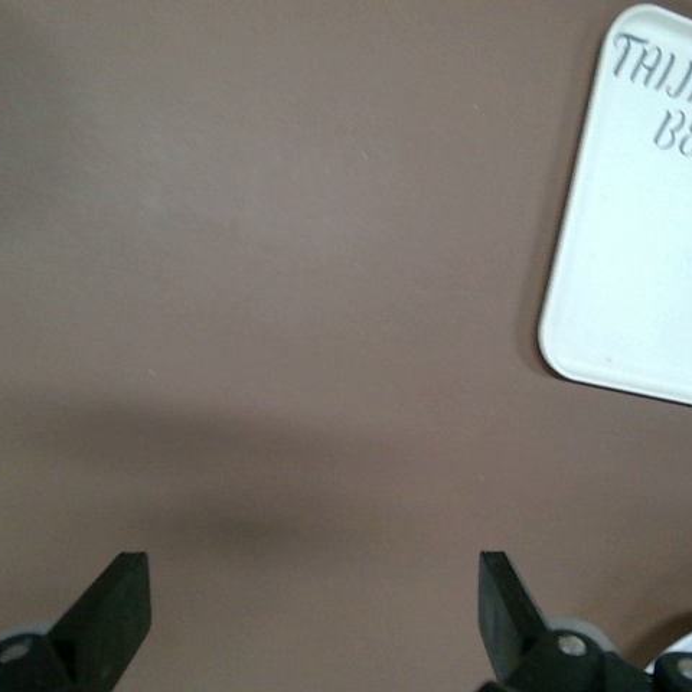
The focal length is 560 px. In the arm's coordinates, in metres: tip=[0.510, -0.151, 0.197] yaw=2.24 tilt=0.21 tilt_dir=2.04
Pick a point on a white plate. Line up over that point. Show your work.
White plate: at (678, 299)
Spot straight below the gripper: (270, 410)
Error right in the picture ~ 0.308 m
Error up in the picture ~ 0.064 m
Picture right, in the arm's axes = (cos(yaw), sin(yaw)) = (cos(2.24), sin(2.24)) = (-0.620, 0.784)
Picture up, in the arm's axes = (-sin(yaw), cos(yaw)) = (-0.784, -0.620)
Move = error right * picture right + error up * picture up = 0.308 * (-0.620, 0.784) + 0.064 * (-0.784, -0.620) = (-0.241, 0.202) m
Target = tip + move = (0.510, -0.151) + (-0.241, 0.202) = (0.269, 0.051) m
Distance to move = sqrt((-0.241)**2 + 0.202**2) = 0.314 m
Lined up already (within 0.02 m)? 0.314 >= 0.02, so no
